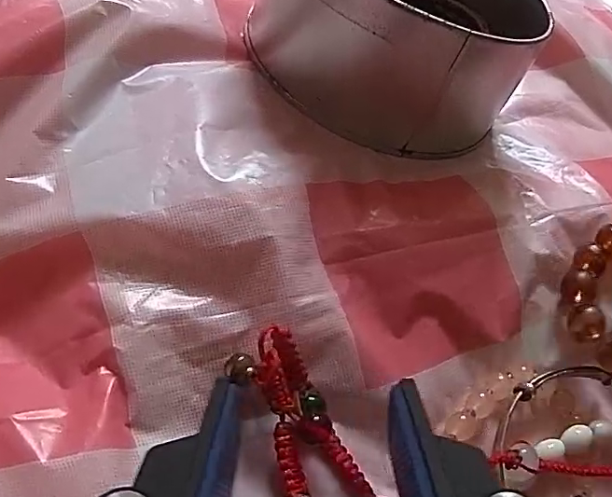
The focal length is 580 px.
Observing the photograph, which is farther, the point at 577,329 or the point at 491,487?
the point at 577,329

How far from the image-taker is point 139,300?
0.414ft

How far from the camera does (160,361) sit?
122mm

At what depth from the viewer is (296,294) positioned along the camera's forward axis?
13.8cm

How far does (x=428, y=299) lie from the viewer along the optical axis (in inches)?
5.88

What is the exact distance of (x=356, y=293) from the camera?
143 millimetres

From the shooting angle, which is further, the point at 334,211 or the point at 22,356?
the point at 334,211

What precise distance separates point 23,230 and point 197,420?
6.0cm

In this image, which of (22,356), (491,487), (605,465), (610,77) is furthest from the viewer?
(610,77)

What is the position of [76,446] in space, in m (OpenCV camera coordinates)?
(-0.047, 0.040, 0.107)

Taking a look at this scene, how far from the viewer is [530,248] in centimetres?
16.6

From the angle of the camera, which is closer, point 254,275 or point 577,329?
point 254,275

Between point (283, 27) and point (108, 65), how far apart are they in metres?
0.053

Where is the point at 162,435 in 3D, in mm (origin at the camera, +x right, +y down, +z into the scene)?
(-30, 40, 116)

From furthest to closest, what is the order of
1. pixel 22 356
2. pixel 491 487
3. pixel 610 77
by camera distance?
1. pixel 610 77
2. pixel 22 356
3. pixel 491 487

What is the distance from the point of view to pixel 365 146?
0.174m

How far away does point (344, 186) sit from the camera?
0.157 m

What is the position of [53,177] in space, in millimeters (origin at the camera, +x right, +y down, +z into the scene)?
(-62, -18, 133)

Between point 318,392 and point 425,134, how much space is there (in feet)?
0.289

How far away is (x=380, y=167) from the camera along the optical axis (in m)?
0.167

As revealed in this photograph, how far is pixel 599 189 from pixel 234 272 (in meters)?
0.136

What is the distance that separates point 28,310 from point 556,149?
18.8 cm

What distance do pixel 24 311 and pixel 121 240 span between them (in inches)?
1.13
